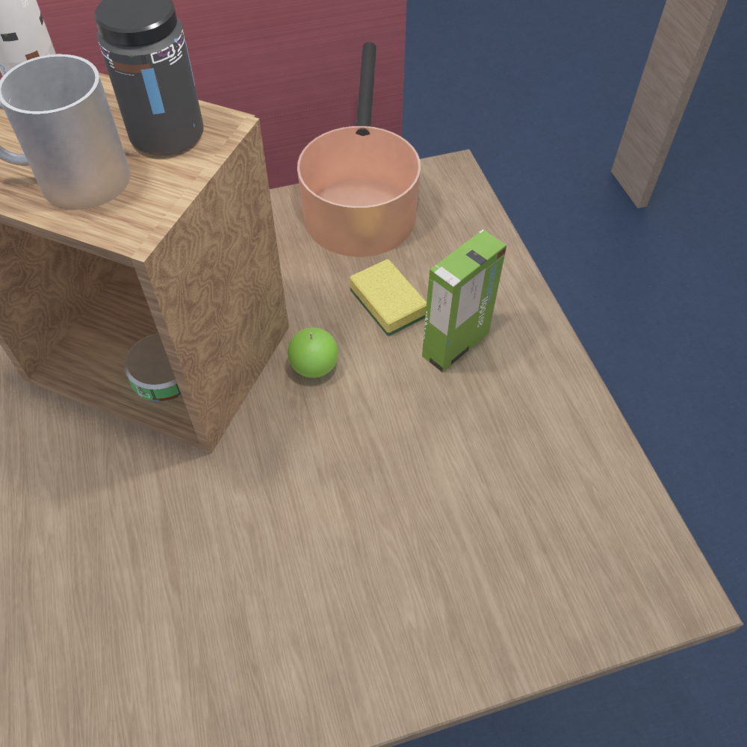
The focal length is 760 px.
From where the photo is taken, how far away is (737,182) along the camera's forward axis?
7.862 ft

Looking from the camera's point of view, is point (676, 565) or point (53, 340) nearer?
point (676, 565)

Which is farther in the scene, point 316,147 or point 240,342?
point 316,147

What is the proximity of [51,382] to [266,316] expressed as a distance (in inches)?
11.07

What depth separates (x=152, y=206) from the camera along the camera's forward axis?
26.46 inches

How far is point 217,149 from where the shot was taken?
0.716 metres

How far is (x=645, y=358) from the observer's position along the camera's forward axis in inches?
78.91

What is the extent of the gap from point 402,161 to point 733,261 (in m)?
1.477

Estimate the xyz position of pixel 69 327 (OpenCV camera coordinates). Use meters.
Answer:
(-0.394, -0.060, 0.989)

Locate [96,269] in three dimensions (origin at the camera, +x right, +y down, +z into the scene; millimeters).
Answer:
(-364, -137, 1004)

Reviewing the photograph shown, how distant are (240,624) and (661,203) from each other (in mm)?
2017

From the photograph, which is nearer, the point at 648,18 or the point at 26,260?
the point at 26,260

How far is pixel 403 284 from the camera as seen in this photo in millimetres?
1016

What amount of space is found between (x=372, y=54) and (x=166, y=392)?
618 millimetres

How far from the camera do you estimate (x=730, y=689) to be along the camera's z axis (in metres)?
1.532

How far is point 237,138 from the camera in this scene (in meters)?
0.725

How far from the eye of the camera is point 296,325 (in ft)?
3.318
